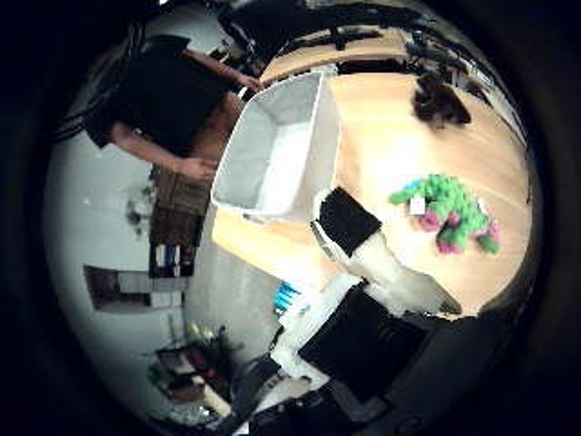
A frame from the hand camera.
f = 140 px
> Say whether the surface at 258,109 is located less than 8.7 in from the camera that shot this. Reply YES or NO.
NO
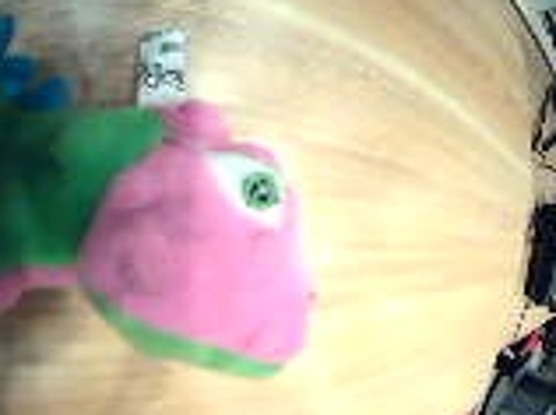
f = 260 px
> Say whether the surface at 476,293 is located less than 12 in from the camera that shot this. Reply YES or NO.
YES
